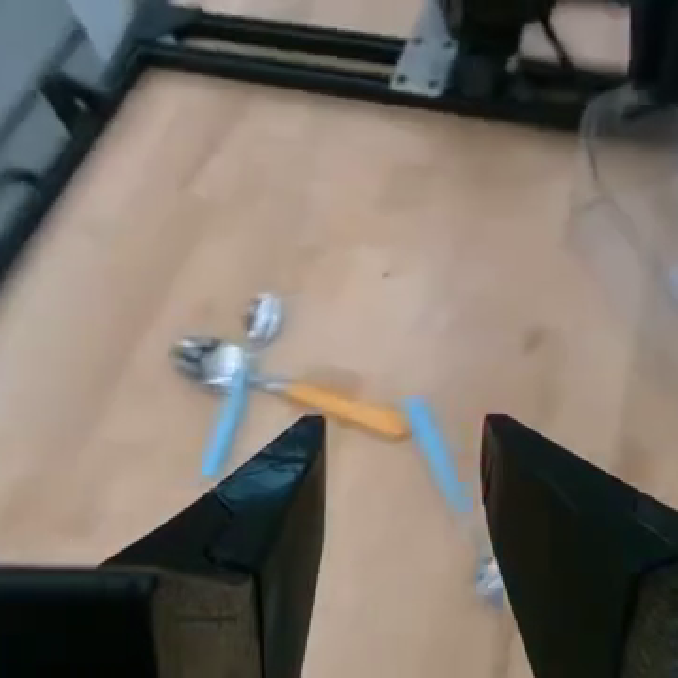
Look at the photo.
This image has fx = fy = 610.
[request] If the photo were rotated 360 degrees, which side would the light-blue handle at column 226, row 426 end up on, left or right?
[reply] Left.
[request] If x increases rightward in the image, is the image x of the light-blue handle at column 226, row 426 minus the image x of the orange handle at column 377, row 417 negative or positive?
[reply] Negative.
